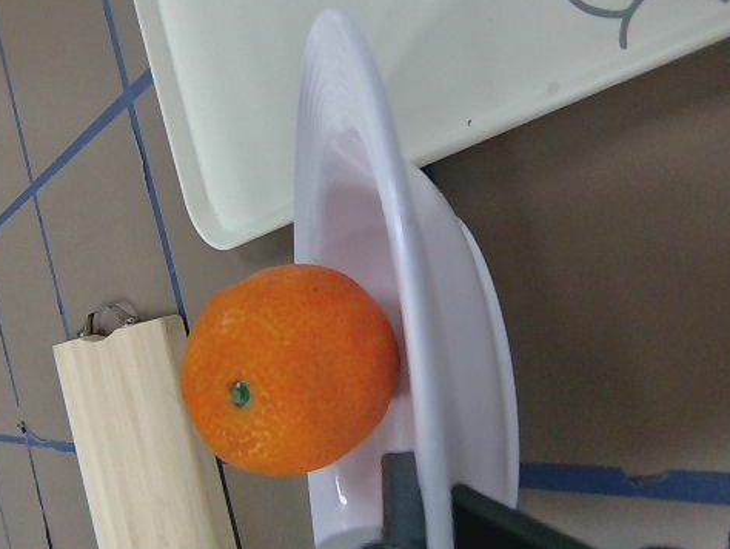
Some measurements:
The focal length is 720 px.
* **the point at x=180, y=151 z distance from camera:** 39.9cm
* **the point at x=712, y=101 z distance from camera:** 18.9cm
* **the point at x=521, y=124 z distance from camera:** 23.2cm
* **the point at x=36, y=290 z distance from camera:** 69.3cm
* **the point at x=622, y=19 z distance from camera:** 20.2cm
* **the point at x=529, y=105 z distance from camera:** 22.8cm
